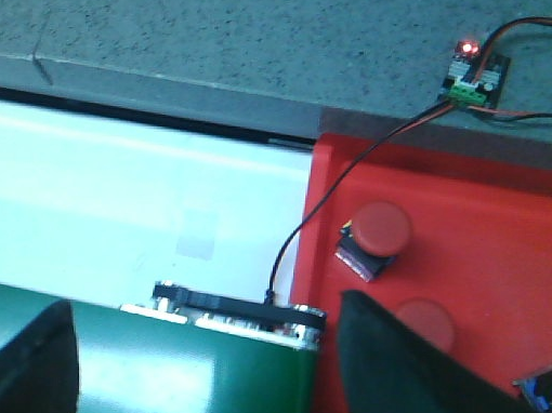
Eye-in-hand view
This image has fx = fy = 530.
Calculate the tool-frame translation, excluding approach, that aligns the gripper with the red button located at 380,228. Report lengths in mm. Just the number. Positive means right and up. 110, -71
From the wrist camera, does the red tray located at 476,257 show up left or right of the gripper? right
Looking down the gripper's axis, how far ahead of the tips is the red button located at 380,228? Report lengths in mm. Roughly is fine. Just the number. 215
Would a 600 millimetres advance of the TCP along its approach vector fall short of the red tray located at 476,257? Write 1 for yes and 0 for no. 0
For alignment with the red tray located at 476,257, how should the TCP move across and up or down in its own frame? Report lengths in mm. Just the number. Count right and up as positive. 202, -117
